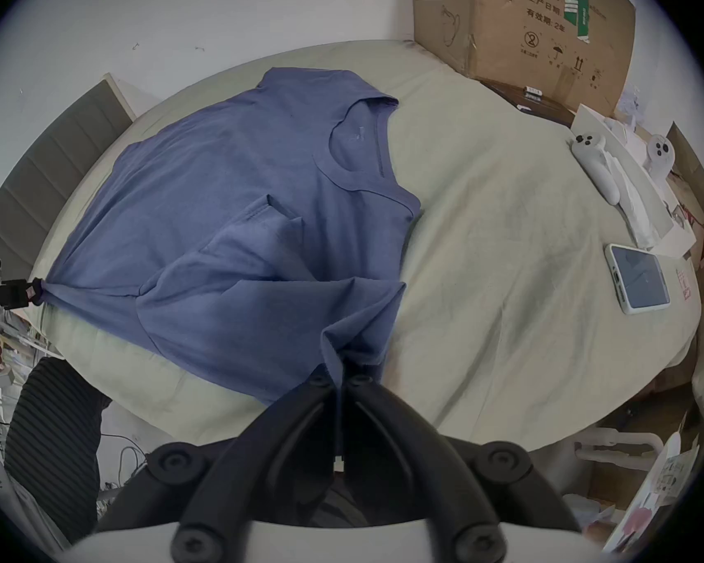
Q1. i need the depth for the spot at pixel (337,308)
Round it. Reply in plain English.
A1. 0.12 m from the camera.

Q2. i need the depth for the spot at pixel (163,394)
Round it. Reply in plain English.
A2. 0.13 m from the camera.

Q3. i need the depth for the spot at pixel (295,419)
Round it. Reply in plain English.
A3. 0.07 m from the camera.

